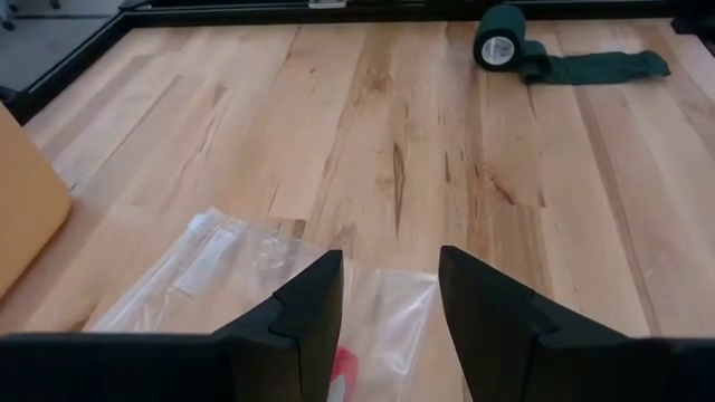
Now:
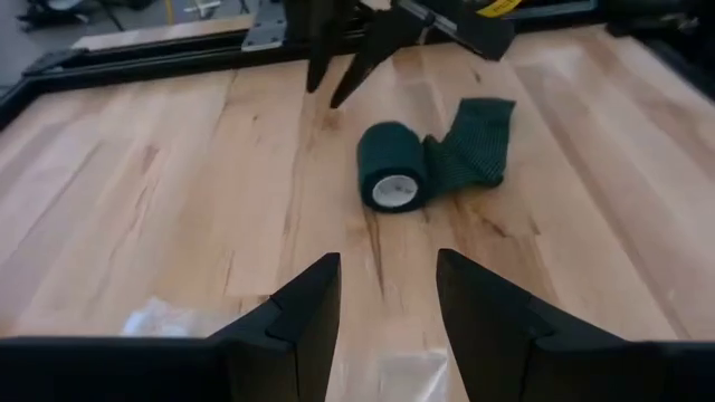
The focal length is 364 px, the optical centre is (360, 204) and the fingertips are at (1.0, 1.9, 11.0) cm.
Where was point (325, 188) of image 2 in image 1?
[364, 140]
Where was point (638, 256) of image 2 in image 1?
[630, 239]
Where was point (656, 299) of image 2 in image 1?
[633, 276]
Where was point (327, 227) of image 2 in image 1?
[360, 174]
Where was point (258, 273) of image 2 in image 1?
[297, 202]
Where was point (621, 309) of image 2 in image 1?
[601, 280]
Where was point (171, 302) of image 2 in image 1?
[226, 212]
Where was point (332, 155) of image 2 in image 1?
[375, 113]
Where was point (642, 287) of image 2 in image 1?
[625, 265]
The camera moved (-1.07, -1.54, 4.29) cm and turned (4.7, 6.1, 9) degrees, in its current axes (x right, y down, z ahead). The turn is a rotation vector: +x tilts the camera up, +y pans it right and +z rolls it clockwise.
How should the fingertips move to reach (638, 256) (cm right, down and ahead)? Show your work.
Match in image 1: (630, 239)
Lens distortion: small
Without the rotation = (630, 239) rotated by (-4.7, -6.1, -9) degrees = (580, 229)
Shift in x = 580 - 638 = -58 px
Pixels from centre = 580 - 360 = 220 px
Depth = (focal length * move right - pixels from centre * move ahead) / shift = (364 * (-1.07) - 220 * 4.29) / (-58) = (-389.48 - 943.8) / (-58) = -1333.28 / (-58) = 23.0 cm
Right of the camera: about 17.9 cm
Down from the camera: about 3.3 cm
From the fingertips = (right, down, depth) - fingertips = (17.9, 3.3, 23.0) - (1.0, 1.9, 11.0) = (16.9, 1.4, 12.0) cm
If I closed now, would that point be between the fingertips? no
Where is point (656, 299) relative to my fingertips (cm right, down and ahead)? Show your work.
Match in image 1: (633, 276)
Lens distortion: small
Without the rotation = (633, 276) rotated by (-4.7, -6.1, -9) degrees = (590, 263)
Shift in x = 590 - 656 = -66 px
Pixels from centre = 590 - 360 = 230 px
Depth = (focal length * move right - pixels from centre * move ahead) / shift = (364 * (-1.07) - 230 * 4.29) / (-66) = (-389.48 - 986.7) / (-66) = -1376.18 / (-66) = 20.9 cm
Right of the camera: about 17.3 cm
Down from the camera: about 5.6 cm
From the fingertips = (right, down, depth) - fingertips = (17.3, 5.6, 20.9) - (1.0, 1.9, 11.0) = (16.3, 3.7, 9.9) cm
If I closed now, would that point be between the fingertips? no
